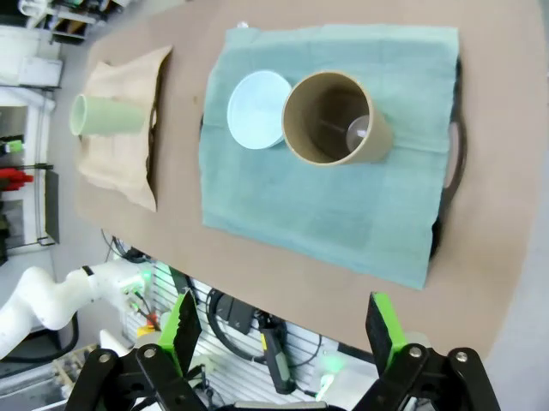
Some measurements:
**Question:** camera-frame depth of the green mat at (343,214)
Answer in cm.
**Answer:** 42 centimetres

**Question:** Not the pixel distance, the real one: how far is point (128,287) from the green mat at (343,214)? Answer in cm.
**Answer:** 78 centimetres

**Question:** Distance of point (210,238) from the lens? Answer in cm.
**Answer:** 57 centimetres

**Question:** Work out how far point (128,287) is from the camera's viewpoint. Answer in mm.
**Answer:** 896 millimetres

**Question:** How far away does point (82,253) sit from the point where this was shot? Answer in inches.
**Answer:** 110 inches

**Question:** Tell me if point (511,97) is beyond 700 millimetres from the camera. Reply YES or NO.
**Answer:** NO

